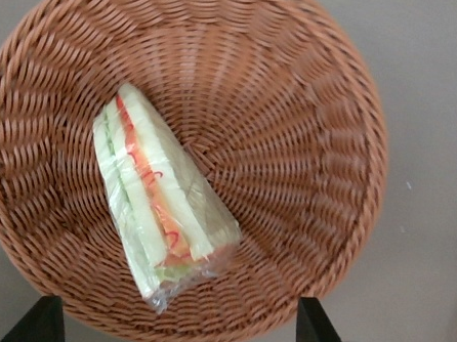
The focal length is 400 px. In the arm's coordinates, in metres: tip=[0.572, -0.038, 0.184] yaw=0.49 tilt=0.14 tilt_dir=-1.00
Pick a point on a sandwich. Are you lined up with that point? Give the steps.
Sandwich: pixel (156, 202)
Spot straight below the gripper: (189, 235)
Gap right in the picture ≈ -0.020 m
Gap up in the picture ≈ 0.013 m
Picture right, in the arm's axes = (cos(yaw), sin(yaw)) = (cos(0.49), sin(0.49)) = (0.882, 0.471)
Picture up, in the arm's axes = (-sin(yaw), cos(yaw)) = (-0.471, 0.882)
Move = gap right × picture right + gap up × picture up = -0.020 × (0.882, 0.471) + 0.013 × (-0.471, 0.882) = (-0.024, 0.002) m
Goal = tip + move = (0.572, -0.038) + (-0.024, 0.002) = (0.548, -0.036) m
Length of the move = √((-0.024)² + 0.002²) = 0.024 m
Lined up (within 0.02 m)? 0.024 ≥ 0.02, so no
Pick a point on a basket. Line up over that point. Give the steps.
Basket: pixel (292, 79)
Spot straight below the gripper: (189, 235)
Gap right in the picture ≈ 0.078 m
Gap up in the picture ≈ 0.078 m
Picture right, in the arm's axes = (cos(yaw), sin(yaw)) = (cos(0.49), sin(0.49)) = (0.882, 0.471)
Picture up, in the arm's axes = (-sin(yaw), cos(yaw)) = (-0.471, 0.882)
Move = gap right × picture right + gap up × picture up = 0.078 × (0.882, 0.471) + 0.078 × (-0.471, 0.882) = (0.032, 0.106) m
Goal = tip + move = (0.572, -0.038) + (0.032, 0.106) = (0.604, 0.068) m
Length of the move = √(0.032² + 0.106²) = 0.111 m
Lined up already (within 0.02 m)? 0.111 ≥ 0.02, so no
